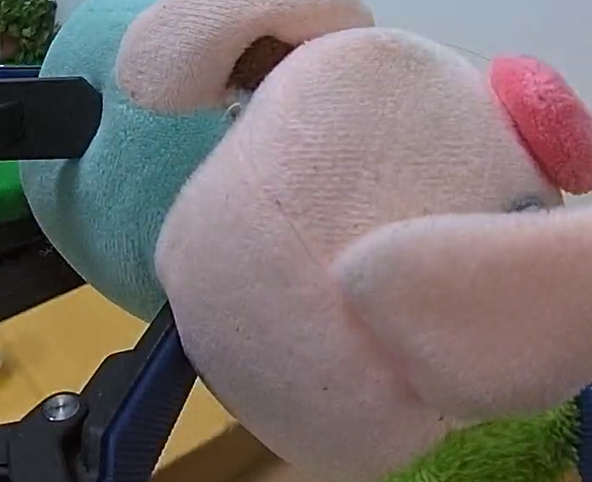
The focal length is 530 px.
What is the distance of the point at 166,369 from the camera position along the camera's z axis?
0.321 ft

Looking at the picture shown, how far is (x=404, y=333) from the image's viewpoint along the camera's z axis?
76mm

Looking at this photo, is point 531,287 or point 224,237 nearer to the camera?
point 531,287

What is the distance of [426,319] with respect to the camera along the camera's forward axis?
7.4cm

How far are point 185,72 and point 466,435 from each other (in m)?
0.087

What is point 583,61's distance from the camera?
29.59 inches

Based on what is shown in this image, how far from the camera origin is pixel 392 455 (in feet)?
0.282

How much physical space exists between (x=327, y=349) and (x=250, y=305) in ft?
0.050

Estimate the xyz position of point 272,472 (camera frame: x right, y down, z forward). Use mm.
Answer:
(-31, 245, 515)

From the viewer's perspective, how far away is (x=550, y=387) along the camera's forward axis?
0.071m

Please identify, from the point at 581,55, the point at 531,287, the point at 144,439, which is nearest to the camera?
the point at 531,287

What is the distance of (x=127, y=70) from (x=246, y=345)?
0.197 ft

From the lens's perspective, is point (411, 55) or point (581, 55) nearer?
point (411, 55)

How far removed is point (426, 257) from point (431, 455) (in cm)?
3.9

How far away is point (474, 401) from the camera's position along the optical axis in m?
0.075

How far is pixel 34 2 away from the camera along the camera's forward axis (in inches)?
70.83

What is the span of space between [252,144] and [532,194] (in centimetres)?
5.0

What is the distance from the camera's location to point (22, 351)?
2.063ft

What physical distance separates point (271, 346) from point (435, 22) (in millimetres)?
957

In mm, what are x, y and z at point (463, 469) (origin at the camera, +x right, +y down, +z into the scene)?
(29, 43, 86)

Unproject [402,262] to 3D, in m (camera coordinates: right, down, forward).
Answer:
(0.015, 0.003, 0.074)

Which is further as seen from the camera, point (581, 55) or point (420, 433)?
point (581, 55)

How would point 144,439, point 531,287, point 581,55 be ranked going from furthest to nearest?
point 581,55, point 144,439, point 531,287
